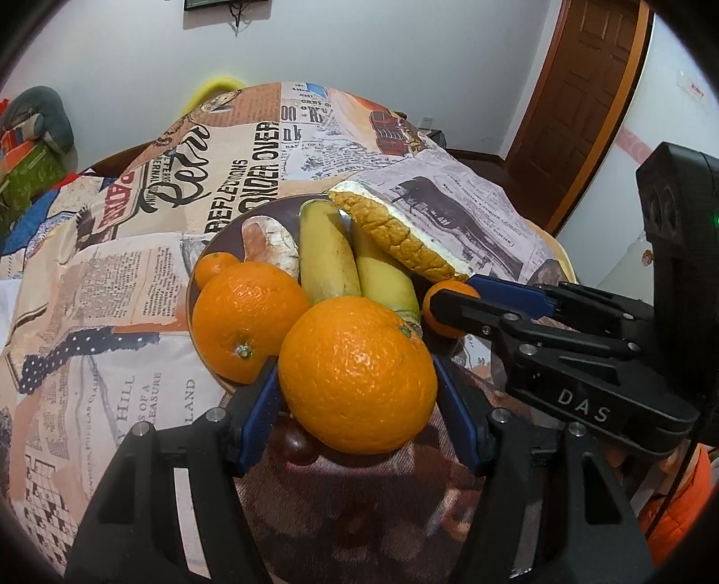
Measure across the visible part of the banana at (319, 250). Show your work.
Actual size ~ 3.4 cm
Endpoints: (300, 255), (349, 244)
Size in the image = sqrt((349 - 300)**2 + (255 - 244)**2) = 50 px
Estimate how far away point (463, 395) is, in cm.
8.4
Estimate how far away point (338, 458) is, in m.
0.125
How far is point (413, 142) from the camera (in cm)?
43.9
